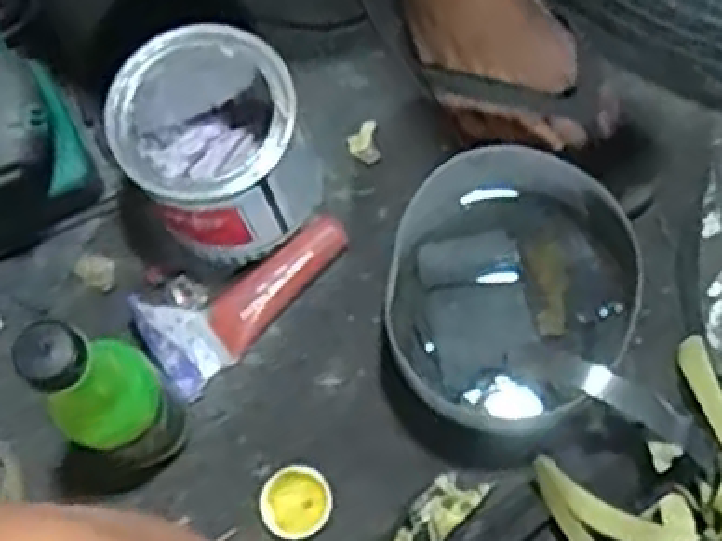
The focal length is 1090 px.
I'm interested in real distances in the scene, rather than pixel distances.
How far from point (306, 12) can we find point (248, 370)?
0.257m

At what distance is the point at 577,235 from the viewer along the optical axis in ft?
2.189

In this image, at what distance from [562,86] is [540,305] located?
14.6 centimetres

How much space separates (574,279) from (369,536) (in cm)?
19.5

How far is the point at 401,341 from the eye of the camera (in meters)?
0.655

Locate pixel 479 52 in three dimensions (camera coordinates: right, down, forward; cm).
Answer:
(7.6, -13.9, 69.0)

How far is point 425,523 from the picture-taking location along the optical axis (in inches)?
25.27

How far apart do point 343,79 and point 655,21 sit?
21.8cm

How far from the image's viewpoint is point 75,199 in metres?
0.699

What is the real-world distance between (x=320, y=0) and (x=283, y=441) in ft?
1.011

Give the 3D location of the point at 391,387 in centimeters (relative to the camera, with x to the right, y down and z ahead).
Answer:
(1.9, 7.1, 67.0)

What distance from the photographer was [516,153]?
0.621 m

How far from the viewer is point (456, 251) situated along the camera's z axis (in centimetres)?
67.0

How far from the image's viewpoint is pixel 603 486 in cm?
64.2

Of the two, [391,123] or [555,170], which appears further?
[391,123]

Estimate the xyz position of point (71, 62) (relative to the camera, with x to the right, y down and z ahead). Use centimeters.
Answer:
(-20.8, -15.0, 78.8)

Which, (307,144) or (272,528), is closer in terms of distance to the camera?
(272,528)

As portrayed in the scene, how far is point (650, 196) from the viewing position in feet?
2.264

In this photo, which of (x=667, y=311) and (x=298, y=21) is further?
(x=298, y=21)

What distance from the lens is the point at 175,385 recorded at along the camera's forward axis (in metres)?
0.681

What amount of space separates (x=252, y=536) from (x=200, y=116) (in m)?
0.267
